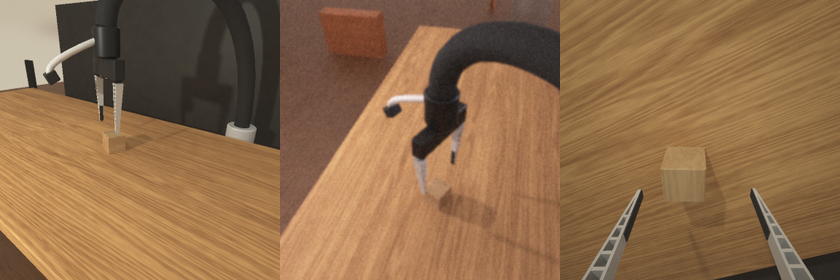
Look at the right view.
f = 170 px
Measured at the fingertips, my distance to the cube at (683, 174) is 2.2 centimeters.
